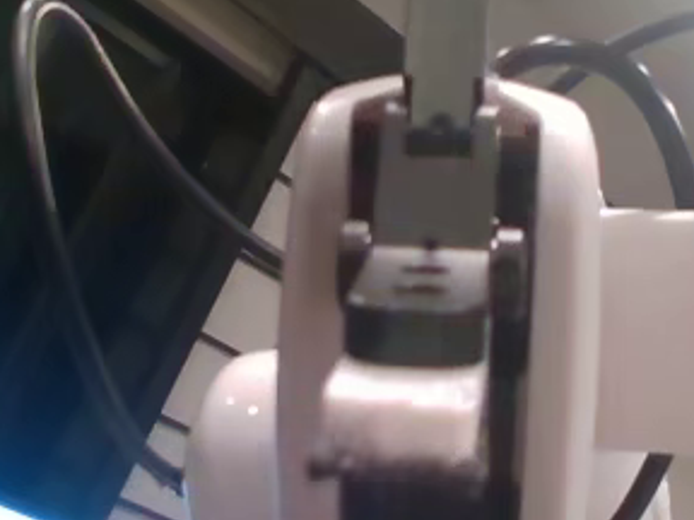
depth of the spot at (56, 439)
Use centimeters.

About 302.2 centimeters.

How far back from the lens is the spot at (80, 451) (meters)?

2.953 meters from the camera.

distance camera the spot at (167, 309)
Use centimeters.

Estimated at 309.3 centimeters.

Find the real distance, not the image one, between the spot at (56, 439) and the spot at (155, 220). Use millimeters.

Best guess: 496 millimeters.

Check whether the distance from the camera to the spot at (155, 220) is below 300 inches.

Yes.

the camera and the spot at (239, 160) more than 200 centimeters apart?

Yes.

